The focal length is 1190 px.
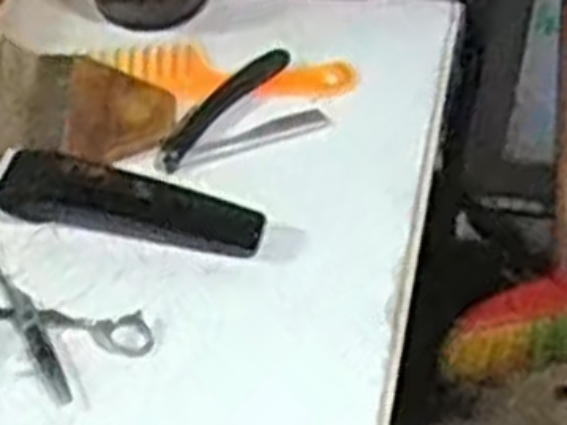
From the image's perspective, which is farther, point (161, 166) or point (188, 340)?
point (161, 166)

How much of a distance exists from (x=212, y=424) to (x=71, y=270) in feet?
0.45

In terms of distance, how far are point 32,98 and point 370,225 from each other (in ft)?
0.81

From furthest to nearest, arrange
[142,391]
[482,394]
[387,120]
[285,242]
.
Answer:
[482,394] > [387,120] > [285,242] > [142,391]

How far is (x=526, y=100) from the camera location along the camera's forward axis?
5.411ft

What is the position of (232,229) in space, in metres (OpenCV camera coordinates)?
(-0.031, 0.011, 0.729)

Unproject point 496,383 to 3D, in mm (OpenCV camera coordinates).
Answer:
(275, 220, 1537)

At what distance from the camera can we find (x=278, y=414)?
663 mm

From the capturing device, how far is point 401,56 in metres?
0.86

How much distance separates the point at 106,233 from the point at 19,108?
0.12 meters

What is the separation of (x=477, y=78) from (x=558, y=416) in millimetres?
467

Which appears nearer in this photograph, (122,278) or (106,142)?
(122,278)

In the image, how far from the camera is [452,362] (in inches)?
60.62

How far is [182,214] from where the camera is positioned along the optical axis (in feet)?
2.40

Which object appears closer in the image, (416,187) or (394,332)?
(394,332)

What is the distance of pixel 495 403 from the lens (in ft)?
5.00

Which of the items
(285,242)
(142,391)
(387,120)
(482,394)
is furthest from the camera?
(482,394)

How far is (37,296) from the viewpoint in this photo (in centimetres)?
71.2

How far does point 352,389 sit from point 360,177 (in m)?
0.16

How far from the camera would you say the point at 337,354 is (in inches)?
26.92

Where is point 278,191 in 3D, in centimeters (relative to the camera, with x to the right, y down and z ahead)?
(-0.3, -1.3, 76.4)

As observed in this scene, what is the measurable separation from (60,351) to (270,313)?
12.5cm

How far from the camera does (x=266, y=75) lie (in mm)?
836
